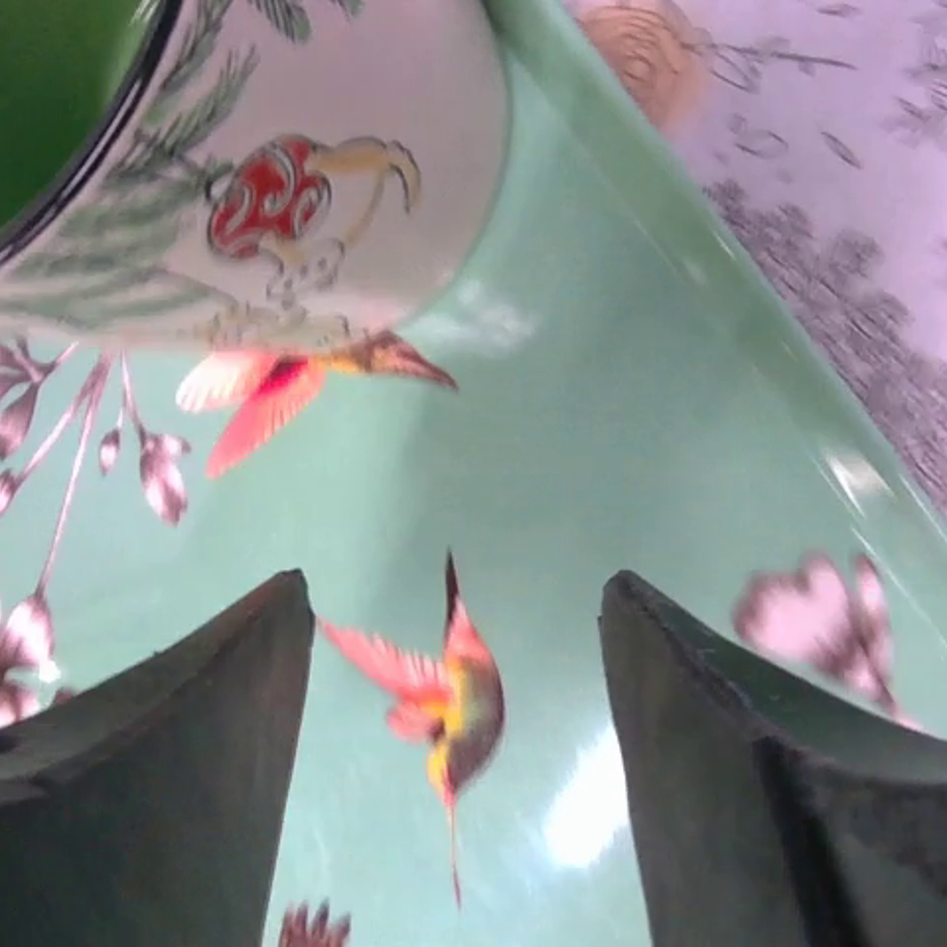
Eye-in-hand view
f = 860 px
For alignment with the mug, the direction of travel is left.
From the end effector fingertips to the tray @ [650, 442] it is 5.8 centimeters.
